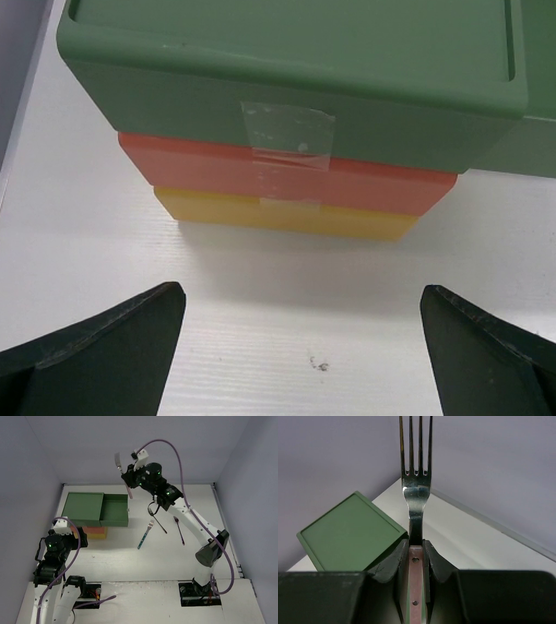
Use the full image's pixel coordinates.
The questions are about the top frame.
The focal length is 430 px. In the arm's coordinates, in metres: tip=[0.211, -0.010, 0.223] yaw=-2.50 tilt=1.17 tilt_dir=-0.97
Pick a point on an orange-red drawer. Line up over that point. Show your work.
Orange-red drawer: at (288, 176)
Where the gripper would land: (283, 336)
Error right in the image: about -0.003 m
Error up in the image: about 0.087 m
Image right, in the arm's axes = (cos(yaw), sin(yaw)) = (cos(-2.50), sin(-2.50)) = (-0.801, -0.598)
Image up, in the arm's axes = (-sin(yaw), cos(yaw)) = (0.598, -0.801)
Move = error right * image right + error up * image up = -0.003 * (-0.801, -0.598) + 0.087 * (0.598, -0.801) = (0.054, -0.068) m
New position = tip + move = (0.211, -0.010) + (0.054, -0.068) = (0.265, -0.078) m
Length of the move = sqrt(0.054^2 + (-0.068)^2) = 0.087 m
Lined up before moving (within 0.02 m)? 0.087 >= 0.02, so no
